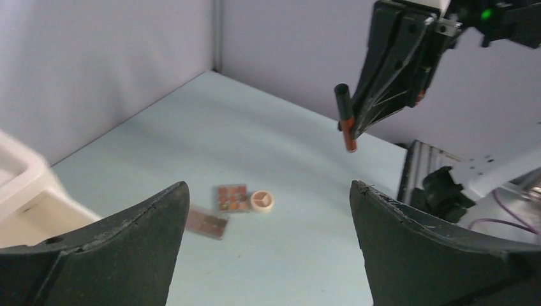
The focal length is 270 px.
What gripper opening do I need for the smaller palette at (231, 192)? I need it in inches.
2.4 in.
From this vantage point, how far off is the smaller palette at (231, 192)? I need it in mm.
603 mm.
